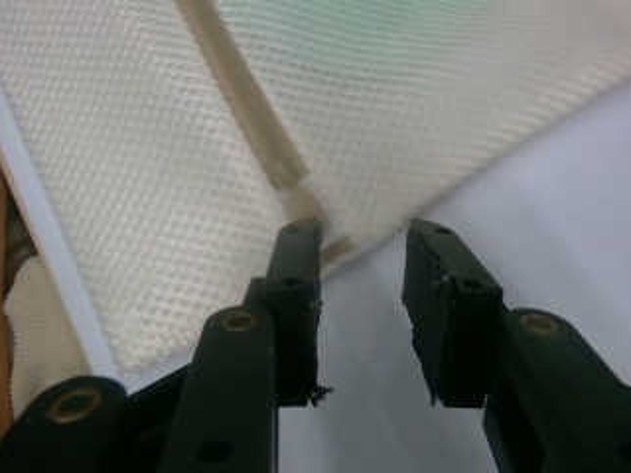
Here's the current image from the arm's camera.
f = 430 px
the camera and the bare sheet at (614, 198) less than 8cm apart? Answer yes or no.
no
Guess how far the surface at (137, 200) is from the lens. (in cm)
15.6
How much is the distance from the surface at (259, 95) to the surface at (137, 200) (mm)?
61
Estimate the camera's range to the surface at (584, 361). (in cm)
6.1
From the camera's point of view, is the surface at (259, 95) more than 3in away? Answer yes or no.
yes
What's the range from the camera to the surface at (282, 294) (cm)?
7.7
